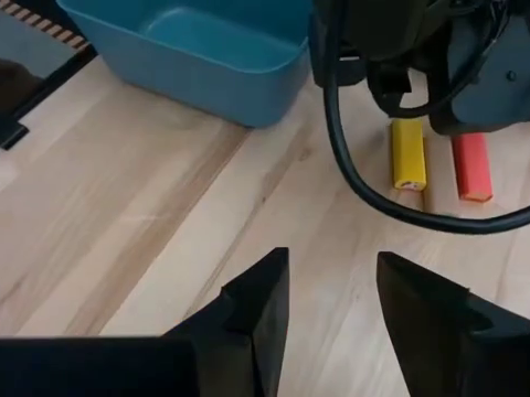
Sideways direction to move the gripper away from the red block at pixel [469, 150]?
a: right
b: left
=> b: left
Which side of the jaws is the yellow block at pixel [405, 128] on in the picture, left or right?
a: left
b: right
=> b: right
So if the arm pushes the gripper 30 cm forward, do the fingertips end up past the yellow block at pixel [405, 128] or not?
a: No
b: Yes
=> b: Yes
